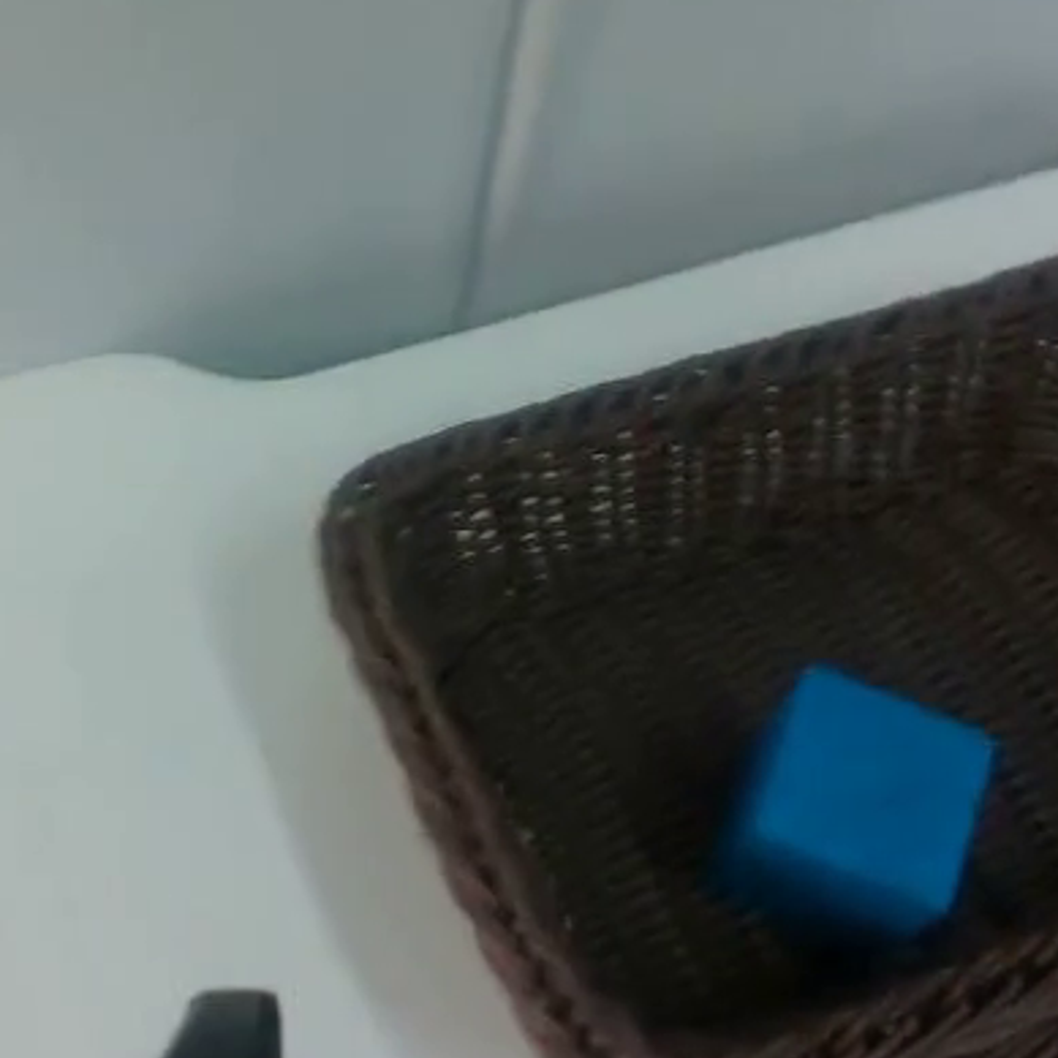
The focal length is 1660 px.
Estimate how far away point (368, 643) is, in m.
0.418
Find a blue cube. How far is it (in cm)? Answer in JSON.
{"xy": [863, 803], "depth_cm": 40.7}
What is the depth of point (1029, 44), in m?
0.604
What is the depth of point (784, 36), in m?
0.548
